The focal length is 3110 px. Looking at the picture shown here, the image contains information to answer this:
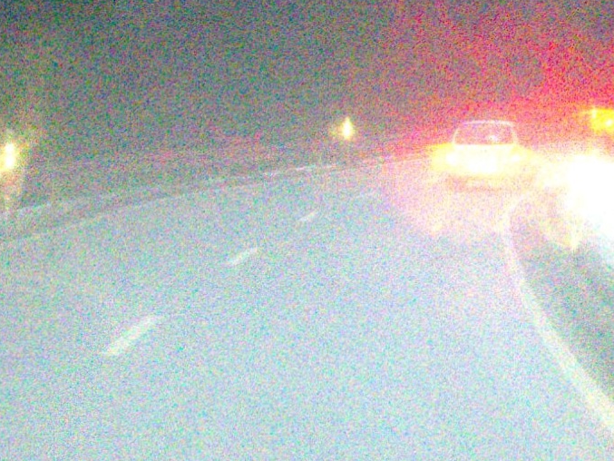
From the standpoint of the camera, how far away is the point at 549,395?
691 inches

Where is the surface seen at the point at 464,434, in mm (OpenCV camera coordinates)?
(789, 1010, 15574)

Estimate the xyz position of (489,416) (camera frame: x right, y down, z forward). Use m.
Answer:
(0.97, 0.99, 16.61)

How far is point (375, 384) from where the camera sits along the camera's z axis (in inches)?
729

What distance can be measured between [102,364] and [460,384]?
7.44 ft

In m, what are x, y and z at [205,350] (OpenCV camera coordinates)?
(-0.67, 0.79, 20.61)

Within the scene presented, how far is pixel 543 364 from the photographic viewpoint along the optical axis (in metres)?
20.0

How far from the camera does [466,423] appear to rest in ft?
53.2

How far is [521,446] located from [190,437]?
5.32ft

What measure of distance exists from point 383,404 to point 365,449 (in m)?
2.07

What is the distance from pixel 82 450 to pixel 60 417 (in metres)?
1.54

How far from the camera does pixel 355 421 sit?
15715 millimetres

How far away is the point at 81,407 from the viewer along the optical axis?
16.6 m

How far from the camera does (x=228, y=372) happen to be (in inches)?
753

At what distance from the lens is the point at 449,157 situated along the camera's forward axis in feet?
202

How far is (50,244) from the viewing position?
1468 inches
